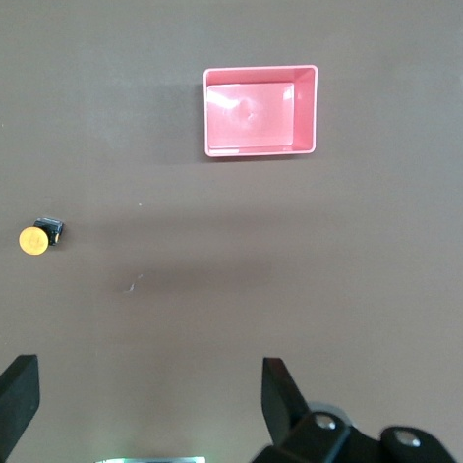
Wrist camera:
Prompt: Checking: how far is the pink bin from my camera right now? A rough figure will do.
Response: 55 centimeters from the camera.

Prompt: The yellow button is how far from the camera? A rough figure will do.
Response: It's roughly 51 centimeters from the lens.

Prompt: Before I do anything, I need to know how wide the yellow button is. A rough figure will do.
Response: That'd be about 4 centimeters.

